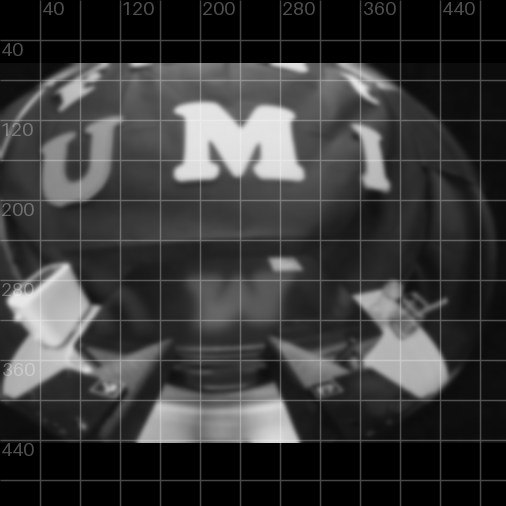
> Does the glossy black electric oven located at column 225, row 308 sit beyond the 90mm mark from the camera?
yes
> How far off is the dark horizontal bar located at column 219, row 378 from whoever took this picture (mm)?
137
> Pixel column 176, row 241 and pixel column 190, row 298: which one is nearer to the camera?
pixel column 190, row 298
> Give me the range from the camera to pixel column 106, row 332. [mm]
119
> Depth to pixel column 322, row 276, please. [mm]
246
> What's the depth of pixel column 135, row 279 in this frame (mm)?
214
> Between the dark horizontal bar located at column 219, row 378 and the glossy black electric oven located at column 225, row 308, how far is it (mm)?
80
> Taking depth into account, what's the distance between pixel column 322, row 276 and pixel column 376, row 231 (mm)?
443
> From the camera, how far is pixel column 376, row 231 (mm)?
532
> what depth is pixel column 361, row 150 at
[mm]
424
